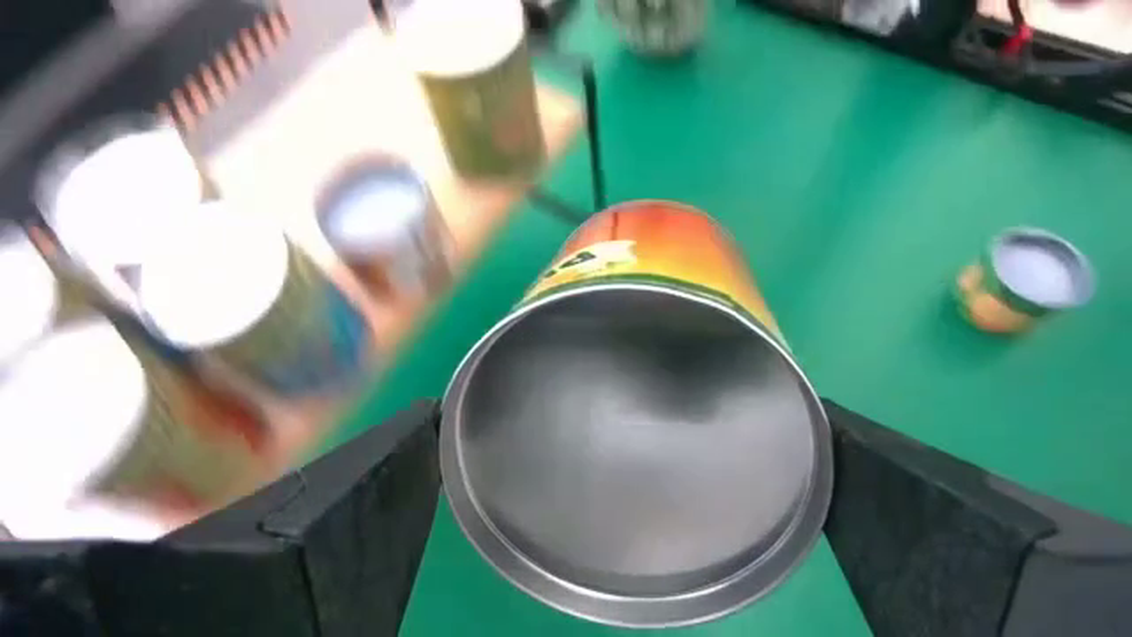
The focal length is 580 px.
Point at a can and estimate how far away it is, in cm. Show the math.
Position in the image: (1032, 280)
Opposite edges: (1002, 234), (1040, 318)
Apparent size = √((1040 − 1002)² + (318 − 234)²) = 92 px
Actual size ≈ 6.8 cm
Distance = focal length × actual size ÷ apparent size = 580 × 6.8 ÷ 92 = 42.9 cm
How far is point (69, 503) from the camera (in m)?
0.219
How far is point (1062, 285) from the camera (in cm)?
41.5
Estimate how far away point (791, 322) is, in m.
0.478
